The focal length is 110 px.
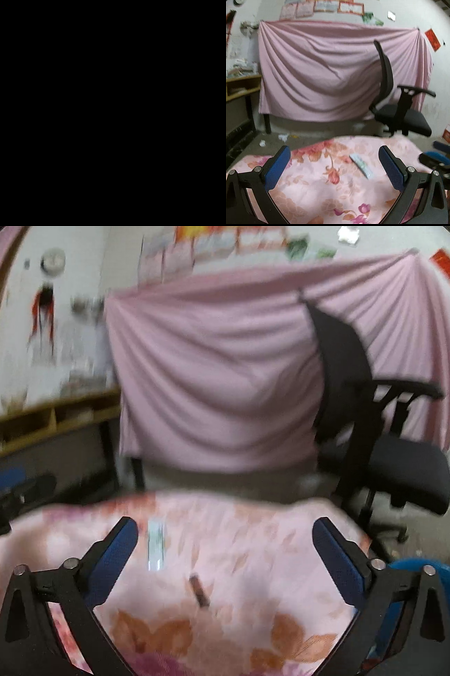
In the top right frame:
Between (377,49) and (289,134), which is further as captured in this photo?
(289,134)

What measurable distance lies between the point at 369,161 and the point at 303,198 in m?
0.173

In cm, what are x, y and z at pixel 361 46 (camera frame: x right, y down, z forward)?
(22.1, -61.2, 83.5)

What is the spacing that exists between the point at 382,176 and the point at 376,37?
3.640 feet

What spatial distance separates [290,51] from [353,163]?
1.000m

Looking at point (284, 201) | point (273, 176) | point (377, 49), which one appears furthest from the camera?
point (377, 49)

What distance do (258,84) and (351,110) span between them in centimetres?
97.1

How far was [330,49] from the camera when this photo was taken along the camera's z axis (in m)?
0.822

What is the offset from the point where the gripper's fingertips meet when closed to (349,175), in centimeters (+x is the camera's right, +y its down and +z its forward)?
(3.1, 9.2, 6.3)

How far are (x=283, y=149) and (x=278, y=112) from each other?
1008mm

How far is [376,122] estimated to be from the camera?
3.681ft

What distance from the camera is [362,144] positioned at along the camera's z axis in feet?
0.929

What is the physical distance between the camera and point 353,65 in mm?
888

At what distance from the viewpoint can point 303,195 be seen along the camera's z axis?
13.1cm

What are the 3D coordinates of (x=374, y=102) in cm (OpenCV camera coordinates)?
(24.7, -6.7, 68.5)

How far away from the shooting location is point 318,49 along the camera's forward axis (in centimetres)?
81.4

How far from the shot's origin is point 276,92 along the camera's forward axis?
2.850 feet

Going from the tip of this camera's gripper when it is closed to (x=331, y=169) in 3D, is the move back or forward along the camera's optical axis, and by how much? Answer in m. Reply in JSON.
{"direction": "forward", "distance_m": 0.074}

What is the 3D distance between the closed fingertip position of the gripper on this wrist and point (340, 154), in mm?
130

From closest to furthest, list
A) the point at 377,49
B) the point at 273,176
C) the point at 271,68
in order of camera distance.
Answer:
the point at 273,176 < the point at 377,49 < the point at 271,68

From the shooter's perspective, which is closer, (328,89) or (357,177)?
(357,177)

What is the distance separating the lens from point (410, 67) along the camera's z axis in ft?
2.979

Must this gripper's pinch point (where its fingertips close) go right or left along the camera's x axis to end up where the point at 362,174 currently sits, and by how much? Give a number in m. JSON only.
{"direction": "right", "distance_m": 0.060}

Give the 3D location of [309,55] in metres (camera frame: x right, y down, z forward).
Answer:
(-0.247, -0.504, 0.828)

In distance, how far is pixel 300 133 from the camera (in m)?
1.144

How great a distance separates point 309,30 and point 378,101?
0.866 meters

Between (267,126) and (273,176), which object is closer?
(273,176)
